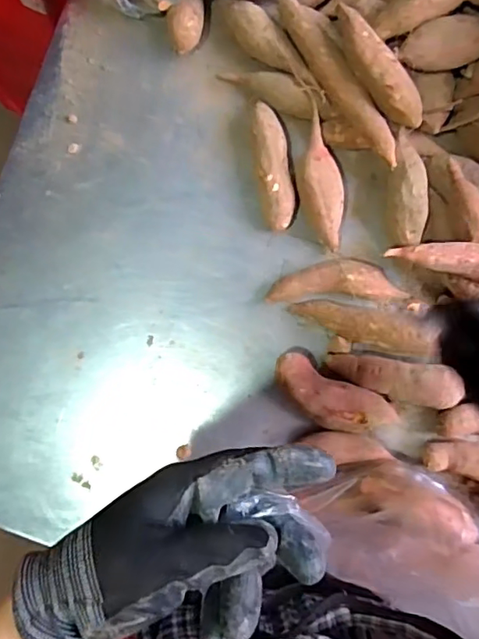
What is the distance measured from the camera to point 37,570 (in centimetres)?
27.0

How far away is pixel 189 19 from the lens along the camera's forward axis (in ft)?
1.648

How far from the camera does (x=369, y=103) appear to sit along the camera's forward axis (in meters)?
0.468

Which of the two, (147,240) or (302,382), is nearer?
(302,382)

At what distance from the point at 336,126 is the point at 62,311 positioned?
1.033 feet

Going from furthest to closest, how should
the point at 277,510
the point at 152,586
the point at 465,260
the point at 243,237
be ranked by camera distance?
the point at 243,237, the point at 465,260, the point at 277,510, the point at 152,586

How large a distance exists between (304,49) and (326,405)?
31.8 cm

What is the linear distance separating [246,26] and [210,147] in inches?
4.52

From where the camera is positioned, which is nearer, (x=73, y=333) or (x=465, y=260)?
(x=465, y=260)

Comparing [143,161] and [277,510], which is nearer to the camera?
[277,510]

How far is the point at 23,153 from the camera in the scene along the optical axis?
1.778 ft

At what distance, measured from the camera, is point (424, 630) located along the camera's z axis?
1.310 feet

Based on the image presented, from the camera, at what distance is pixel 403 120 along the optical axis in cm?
46.5

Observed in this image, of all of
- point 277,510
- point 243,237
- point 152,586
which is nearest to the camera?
point 152,586

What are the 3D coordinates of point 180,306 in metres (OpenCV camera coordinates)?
(-0.057, -0.013, 0.525)

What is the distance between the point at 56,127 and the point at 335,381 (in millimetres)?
368

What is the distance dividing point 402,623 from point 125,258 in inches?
15.13

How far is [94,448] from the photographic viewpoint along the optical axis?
0.525m

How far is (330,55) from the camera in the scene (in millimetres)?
473

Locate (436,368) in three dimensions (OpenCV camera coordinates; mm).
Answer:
(172, 43, 473)

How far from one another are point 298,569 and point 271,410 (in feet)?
0.792

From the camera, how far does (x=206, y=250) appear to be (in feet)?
1.717

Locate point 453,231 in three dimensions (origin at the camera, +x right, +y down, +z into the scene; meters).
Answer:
(0.189, -0.078, 0.473)
